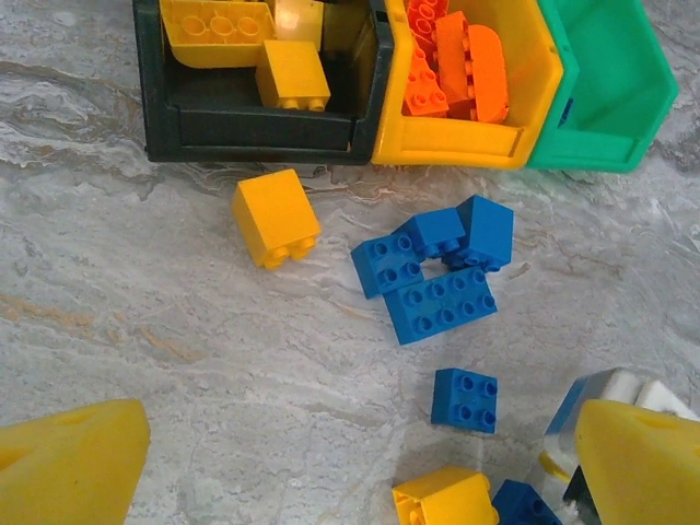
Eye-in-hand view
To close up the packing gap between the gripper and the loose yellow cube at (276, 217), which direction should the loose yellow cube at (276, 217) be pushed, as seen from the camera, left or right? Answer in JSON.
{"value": "right"}
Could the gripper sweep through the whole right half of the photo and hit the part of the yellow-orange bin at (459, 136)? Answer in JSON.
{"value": "yes"}
